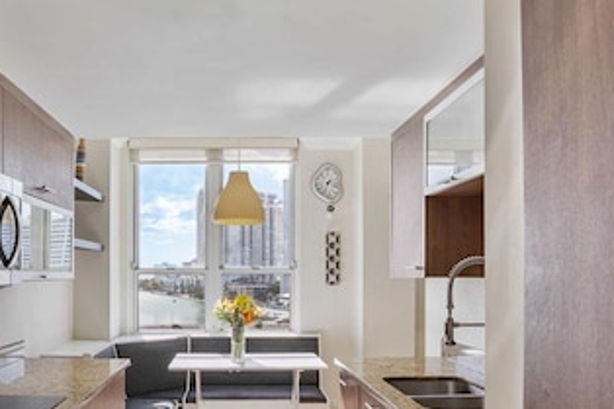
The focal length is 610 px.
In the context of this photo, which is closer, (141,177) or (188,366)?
(188,366)

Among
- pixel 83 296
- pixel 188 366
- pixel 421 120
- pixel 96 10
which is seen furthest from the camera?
pixel 83 296

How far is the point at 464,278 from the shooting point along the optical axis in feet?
11.0

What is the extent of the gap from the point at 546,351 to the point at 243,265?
4615mm

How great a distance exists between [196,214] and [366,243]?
158 cm

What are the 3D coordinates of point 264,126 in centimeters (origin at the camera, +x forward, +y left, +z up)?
(377, 27, 46)

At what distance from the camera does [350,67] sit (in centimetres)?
271

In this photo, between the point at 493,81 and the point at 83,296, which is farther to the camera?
the point at 83,296

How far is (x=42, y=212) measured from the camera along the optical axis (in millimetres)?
2884

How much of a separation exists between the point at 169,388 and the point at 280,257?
1.61 metres

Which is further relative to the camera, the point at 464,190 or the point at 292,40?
the point at 464,190

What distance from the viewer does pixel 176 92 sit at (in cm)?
300

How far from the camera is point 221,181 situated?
5625 millimetres

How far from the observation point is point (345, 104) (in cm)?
328

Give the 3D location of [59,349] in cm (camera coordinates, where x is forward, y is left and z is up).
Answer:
(431, 185, -107)

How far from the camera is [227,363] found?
13.7 feet

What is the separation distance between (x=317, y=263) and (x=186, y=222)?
1.27m

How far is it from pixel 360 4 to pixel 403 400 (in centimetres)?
141

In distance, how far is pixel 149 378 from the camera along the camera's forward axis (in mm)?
4635

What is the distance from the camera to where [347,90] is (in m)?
3.04

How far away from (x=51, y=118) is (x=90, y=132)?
0.55 meters

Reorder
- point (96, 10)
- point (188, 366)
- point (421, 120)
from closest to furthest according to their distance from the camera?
point (96, 10)
point (421, 120)
point (188, 366)

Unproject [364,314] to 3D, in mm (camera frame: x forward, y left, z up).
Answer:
(5047, -459, -907)
